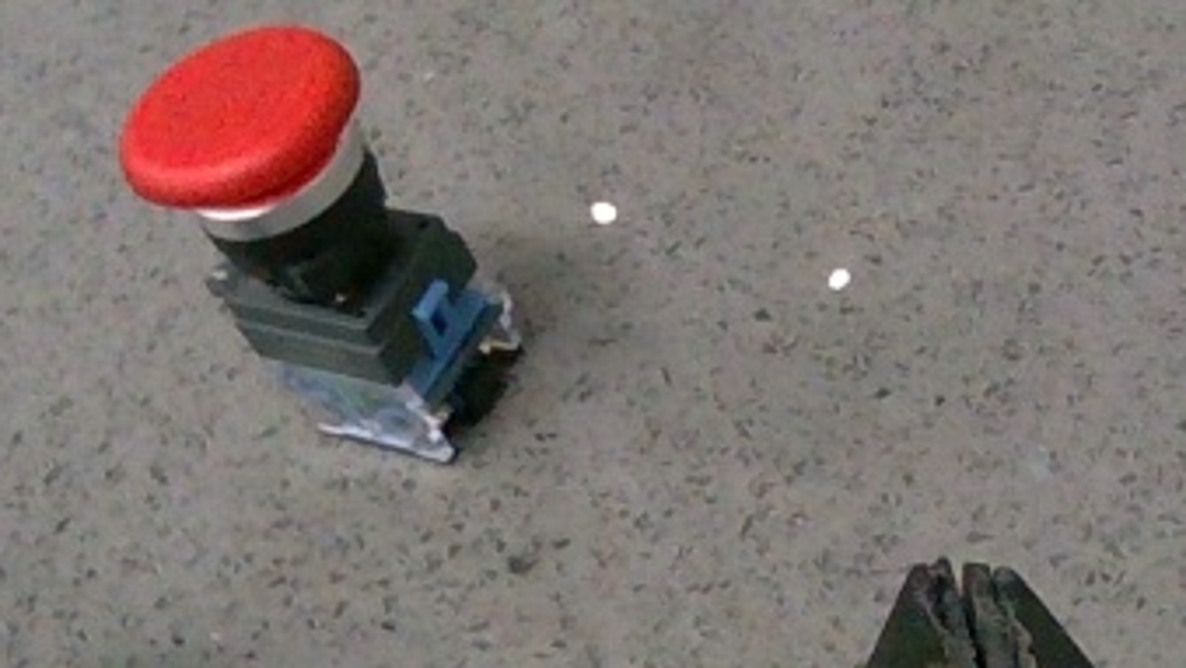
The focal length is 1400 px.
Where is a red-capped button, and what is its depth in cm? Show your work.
Pixel: (243, 124)
Opposite edges: (131, 177), (354, 66)
Size in the image = sqrt((354 - 131)^2 + (177 - 66)^2) = 249 px
Actual size ≈ 3.7 cm
Depth = focal length * actual size / size in the image = 1400 * 3.7 / 249 = 20.8 cm
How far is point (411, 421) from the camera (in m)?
0.252
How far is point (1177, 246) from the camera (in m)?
0.264
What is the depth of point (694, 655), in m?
0.226
